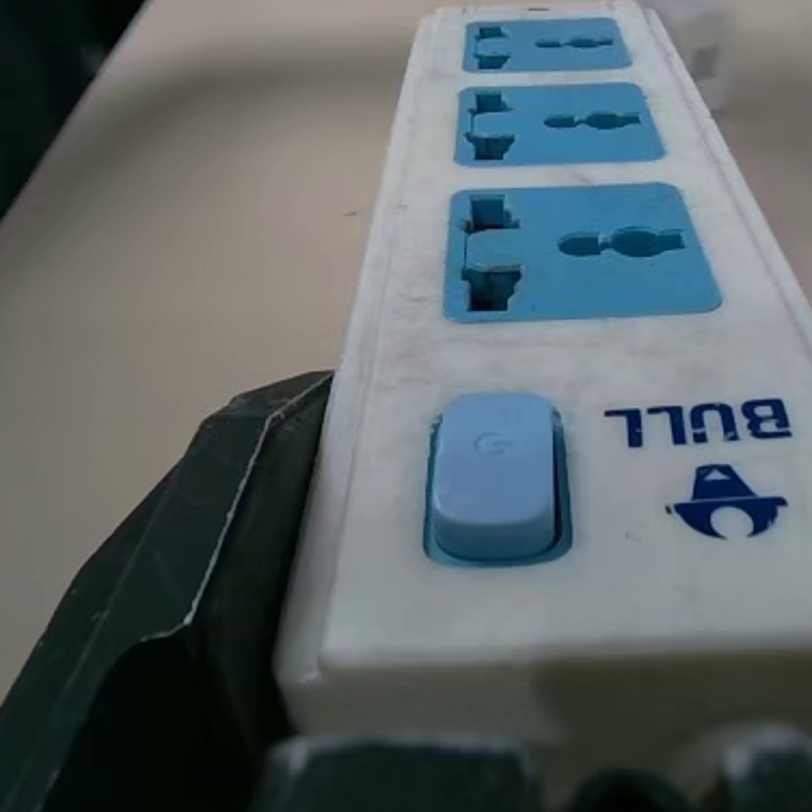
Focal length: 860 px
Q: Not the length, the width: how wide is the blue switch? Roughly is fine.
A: 1 cm.
